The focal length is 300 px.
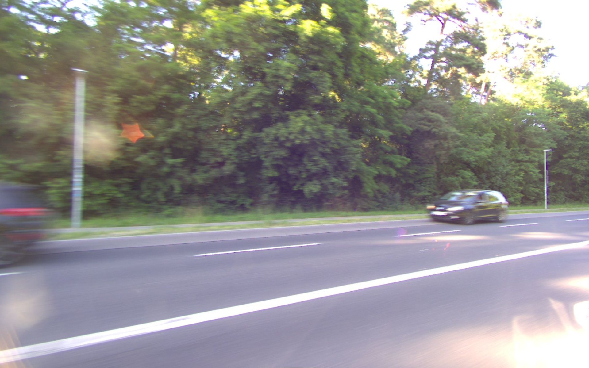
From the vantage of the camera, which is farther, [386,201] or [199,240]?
[386,201]

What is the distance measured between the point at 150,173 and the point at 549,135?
127 feet

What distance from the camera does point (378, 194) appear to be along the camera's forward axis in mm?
22157

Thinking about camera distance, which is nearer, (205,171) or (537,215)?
(205,171)

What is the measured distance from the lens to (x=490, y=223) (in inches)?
513

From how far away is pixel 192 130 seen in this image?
1615 cm

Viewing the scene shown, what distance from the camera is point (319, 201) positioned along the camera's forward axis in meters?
19.9

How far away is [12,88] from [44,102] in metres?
1.32

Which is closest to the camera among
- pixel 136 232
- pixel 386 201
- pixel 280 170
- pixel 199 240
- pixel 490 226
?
pixel 199 240

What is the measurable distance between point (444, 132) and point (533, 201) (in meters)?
20.9

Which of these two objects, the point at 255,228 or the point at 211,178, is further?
the point at 211,178

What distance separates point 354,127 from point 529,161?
21.1m

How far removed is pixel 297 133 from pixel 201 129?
518 centimetres

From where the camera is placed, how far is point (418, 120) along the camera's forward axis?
21.4 meters

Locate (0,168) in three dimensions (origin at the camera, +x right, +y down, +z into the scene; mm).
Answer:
(-10965, -620, 11194)

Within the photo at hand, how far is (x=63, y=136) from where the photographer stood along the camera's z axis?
13013 millimetres

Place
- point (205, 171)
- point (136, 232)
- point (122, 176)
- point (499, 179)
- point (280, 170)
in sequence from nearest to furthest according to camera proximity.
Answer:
1. point (136, 232)
2. point (122, 176)
3. point (205, 171)
4. point (280, 170)
5. point (499, 179)

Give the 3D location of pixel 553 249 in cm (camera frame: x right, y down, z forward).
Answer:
(660, 156, 777)

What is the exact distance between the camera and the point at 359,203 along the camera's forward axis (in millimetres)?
20217

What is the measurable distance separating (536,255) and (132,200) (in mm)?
15092

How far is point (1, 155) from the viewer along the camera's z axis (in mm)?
11389

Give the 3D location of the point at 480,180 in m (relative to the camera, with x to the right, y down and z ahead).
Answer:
(17.18, -0.54, 28.19)

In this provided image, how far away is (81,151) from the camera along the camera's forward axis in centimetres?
1214
